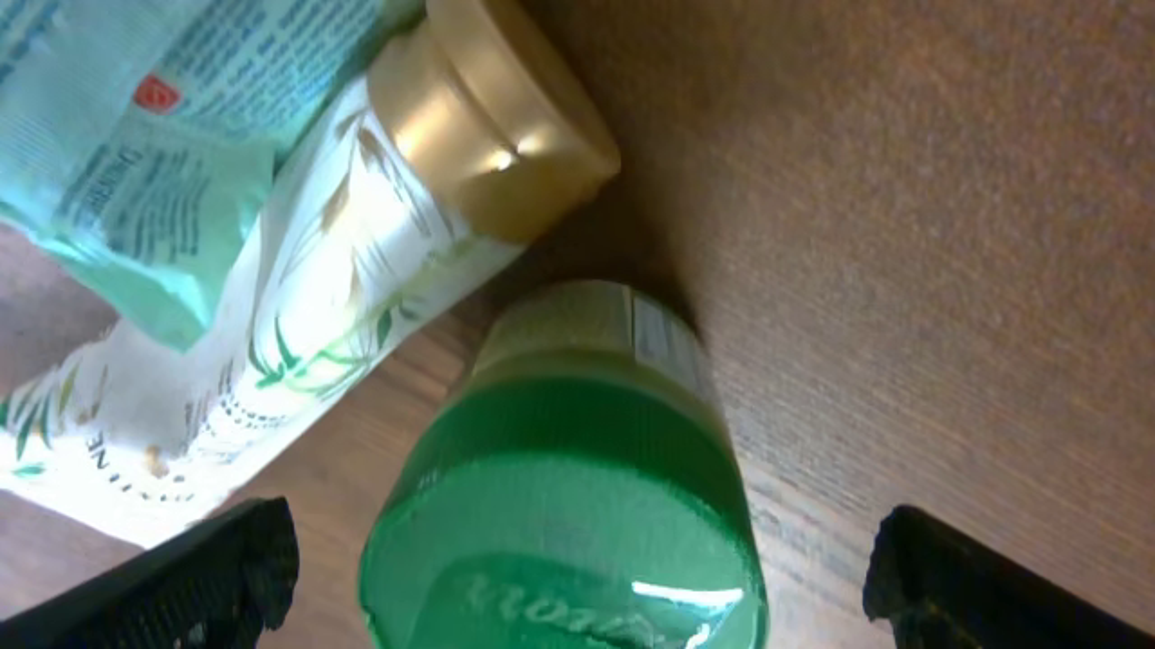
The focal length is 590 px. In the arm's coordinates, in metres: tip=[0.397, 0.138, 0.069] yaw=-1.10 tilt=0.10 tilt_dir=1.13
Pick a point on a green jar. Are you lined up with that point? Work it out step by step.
Green jar: pixel (563, 538)
Where the gripper would land: (571, 537)
Error right in the picture ≈ -0.001 m
Error up in the picture ≈ 0.004 m
Picture right, in the arm's axes = (cos(yaw), sin(yaw)) = (cos(-1.10), sin(-1.10)) = (0.454, -0.891)
Picture up, in the arm's axes = (-sin(yaw), cos(yaw)) = (0.891, 0.454)
Move = error right * picture right + error up * picture up = -0.001 * (0.454, -0.891) + 0.004 * (0.891, 0.454) = (0.003, 0.003) m
Goal = tip + move = (0.397, 0.138) + (0.003, 0.003) = (0.400, 0.141) m
Length of the move = sqrt(0.003^2 + 0.003^2) = 0.004 m
Lined up (within 0.02 m)? 0.004 < 0.02, so yes
